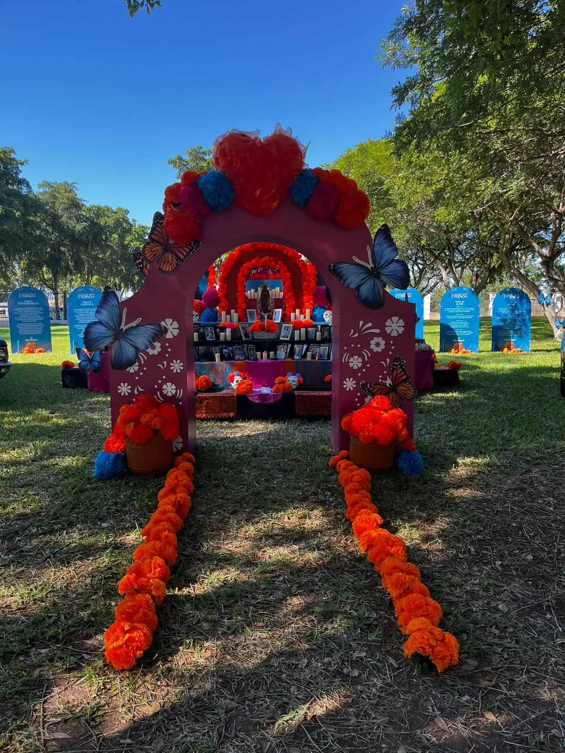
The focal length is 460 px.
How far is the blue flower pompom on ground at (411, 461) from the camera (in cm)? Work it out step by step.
Edges: (396, 463), (423, 463)
Physical size ≈ 27.2 cm
Size in pixels = 423 - 396 = 27 px
Depth = focal length × physical size / size in pixels = 460 × 27.2 / 27 = 463.4 cm
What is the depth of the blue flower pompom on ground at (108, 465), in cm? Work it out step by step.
Edges: (93, 465), (126, 465)
Physical size ≈ 31.9 cm
Size in pixels = 126 - 93 = 33 px
Depth = focal length × physical size / size in pixels = 460 × 31.9 / 33 = 444.7 cm
